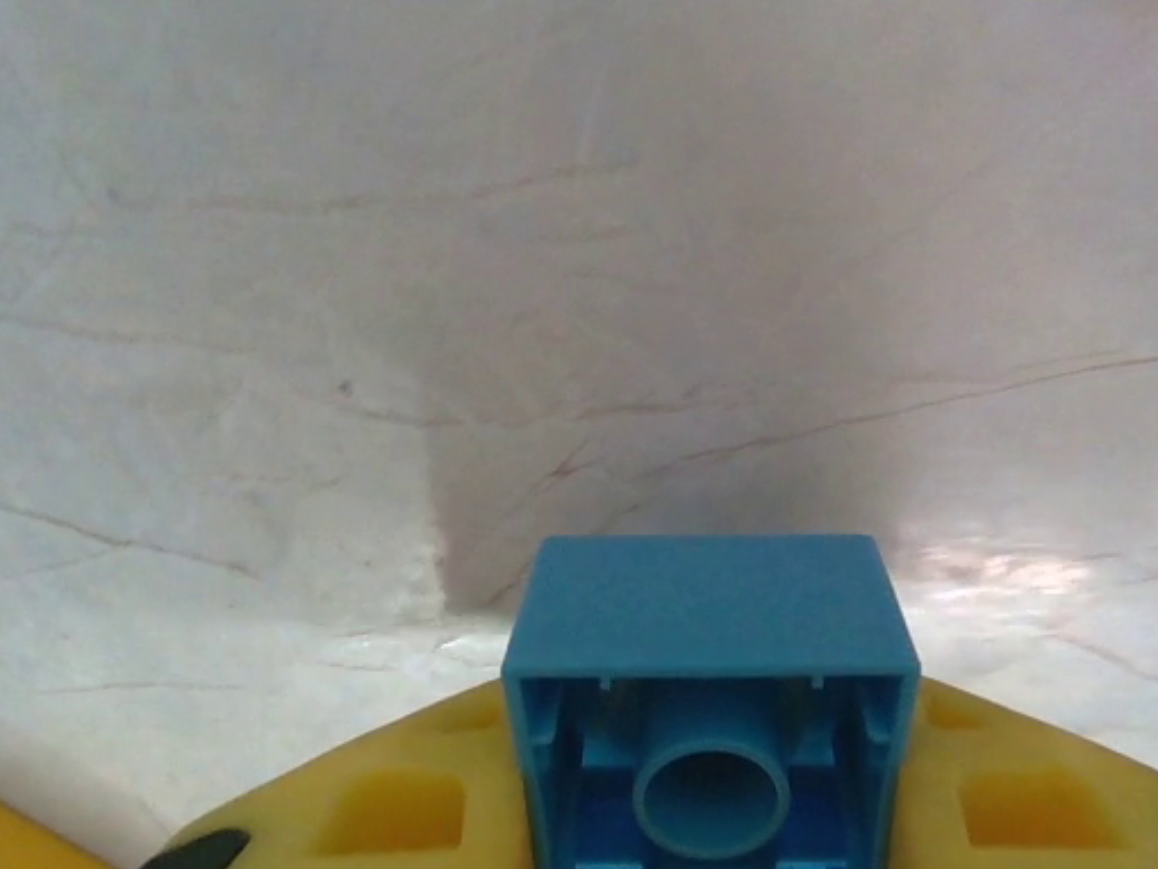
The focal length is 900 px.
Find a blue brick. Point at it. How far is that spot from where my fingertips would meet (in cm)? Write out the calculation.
Where the fingertips would meet: at (711, 729), depth ≈ 9.3 cm
Blue brick: at (708, 690), depth ≈ 7.2 cm
Forward = object depth - fingertip depth = 7.2 - 9.3 = -2.1 cm
Right of the fingertips ≈ 0.0 cm
Down from the fingertips ≈ -1.1 cm
Total distance = √(forward² + right² + down²) = √((-2.1)² + 0.0² + (-1.1)²) = 2.4 cm
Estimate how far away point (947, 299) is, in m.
0.10
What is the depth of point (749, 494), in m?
0.10
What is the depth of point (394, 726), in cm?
7.7
